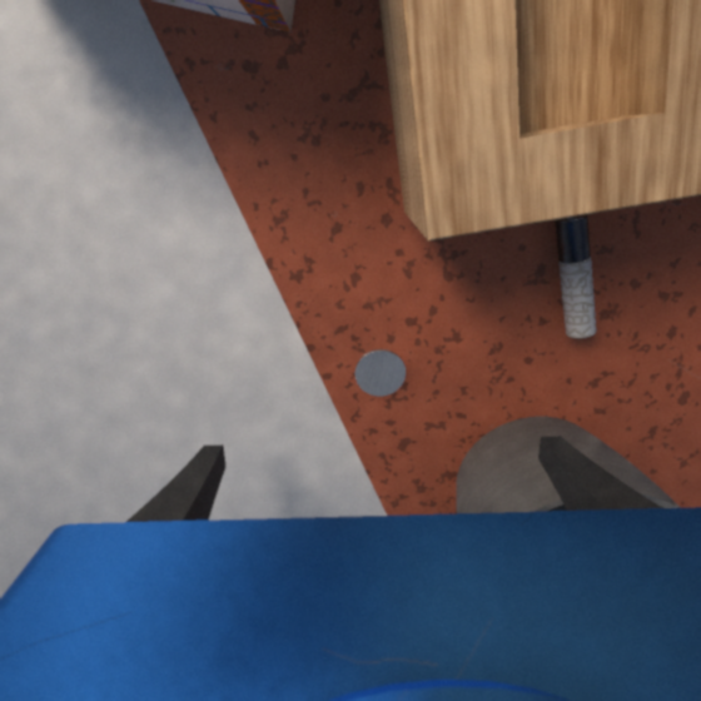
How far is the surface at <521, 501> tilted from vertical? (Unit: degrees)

2

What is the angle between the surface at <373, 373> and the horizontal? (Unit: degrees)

0

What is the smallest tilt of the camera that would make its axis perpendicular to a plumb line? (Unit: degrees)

67

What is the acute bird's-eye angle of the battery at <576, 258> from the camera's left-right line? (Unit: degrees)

75

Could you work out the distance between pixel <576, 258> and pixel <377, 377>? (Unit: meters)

0.084

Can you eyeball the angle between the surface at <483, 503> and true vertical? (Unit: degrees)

5

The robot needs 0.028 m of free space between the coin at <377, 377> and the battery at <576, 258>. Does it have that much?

Yes.

